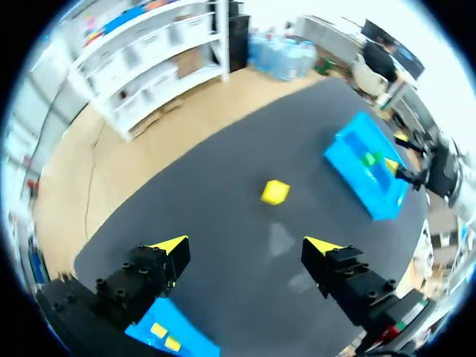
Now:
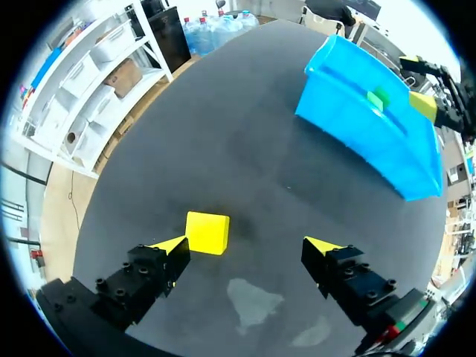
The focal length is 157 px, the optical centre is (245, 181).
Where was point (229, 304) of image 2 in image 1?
[269, 238]
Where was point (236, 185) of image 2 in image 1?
[290, 178]
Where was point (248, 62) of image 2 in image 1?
[309, 113]
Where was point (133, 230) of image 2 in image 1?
[225, 183]
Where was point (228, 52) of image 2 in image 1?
[298, 99]
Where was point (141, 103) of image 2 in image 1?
[193, 90]
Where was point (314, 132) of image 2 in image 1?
[331, 166]
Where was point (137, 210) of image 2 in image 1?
[232, 173]
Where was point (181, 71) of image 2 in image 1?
[236, 75]
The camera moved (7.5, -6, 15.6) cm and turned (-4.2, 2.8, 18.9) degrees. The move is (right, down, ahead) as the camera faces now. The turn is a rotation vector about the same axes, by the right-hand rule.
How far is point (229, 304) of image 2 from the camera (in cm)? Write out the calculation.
Match in image 1: (269, 238)
Lens distortion: too large to triangulate
Estimated depth ≈ 12.3 cm
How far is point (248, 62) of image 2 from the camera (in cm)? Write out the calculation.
Match in image 1: (309, 113)
Lens distortion: too large to triangulate
Estimated depth ≈ 19.9 cm
